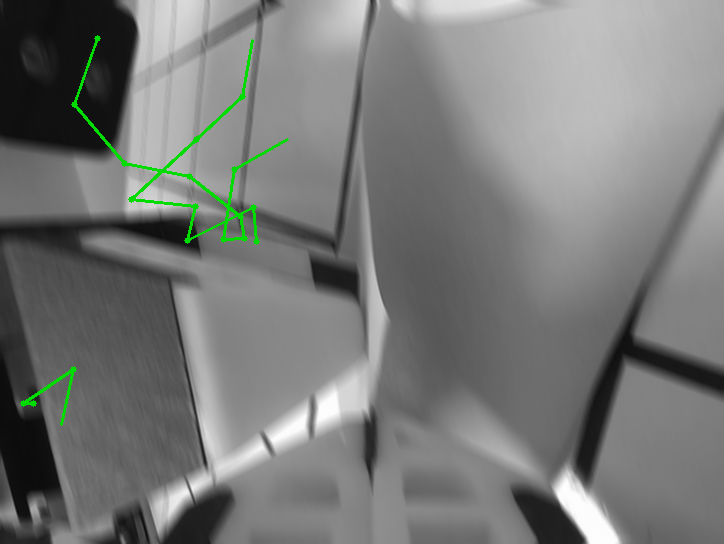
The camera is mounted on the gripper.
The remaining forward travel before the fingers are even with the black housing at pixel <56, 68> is 5.6 centimeters.
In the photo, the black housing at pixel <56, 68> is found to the left of the gripper.
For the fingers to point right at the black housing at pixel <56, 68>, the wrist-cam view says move up.
